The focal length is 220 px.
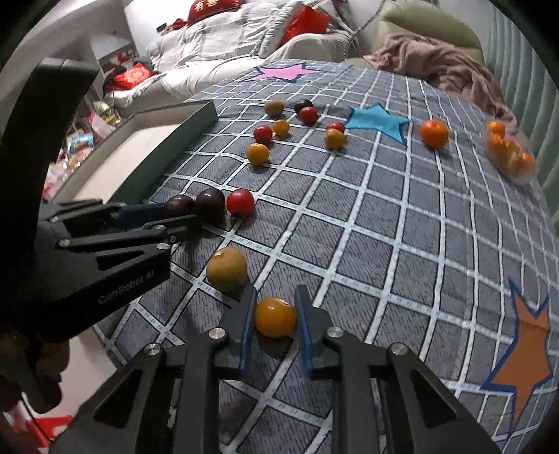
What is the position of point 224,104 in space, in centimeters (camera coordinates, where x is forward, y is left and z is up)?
(32.0, 8.7, 23.7)

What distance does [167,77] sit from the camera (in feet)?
4.035

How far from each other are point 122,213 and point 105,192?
0.518 feet

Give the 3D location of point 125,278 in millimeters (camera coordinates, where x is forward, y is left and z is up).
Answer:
(72, 61, -17)

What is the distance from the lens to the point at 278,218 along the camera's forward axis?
0.536ft

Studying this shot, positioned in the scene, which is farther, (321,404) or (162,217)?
(162,217)

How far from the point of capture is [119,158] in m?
0.272

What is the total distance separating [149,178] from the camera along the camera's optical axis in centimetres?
20.8

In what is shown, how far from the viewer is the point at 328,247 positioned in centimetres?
14.5

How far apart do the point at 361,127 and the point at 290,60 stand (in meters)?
0.498

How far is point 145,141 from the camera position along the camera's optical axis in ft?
0.936

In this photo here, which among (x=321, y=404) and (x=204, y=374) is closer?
(x=204, y=374)

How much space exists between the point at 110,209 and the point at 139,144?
0.230 meters

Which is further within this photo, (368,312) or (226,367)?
(368,312)

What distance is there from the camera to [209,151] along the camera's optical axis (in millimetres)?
233

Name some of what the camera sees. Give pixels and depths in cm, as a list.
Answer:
- tan round fruit (227, 269): 12.3 cm
- small orange fruit (275, 316): 10.5 cm

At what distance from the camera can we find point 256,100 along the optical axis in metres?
0.313

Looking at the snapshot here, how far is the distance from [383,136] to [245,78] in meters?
0.401
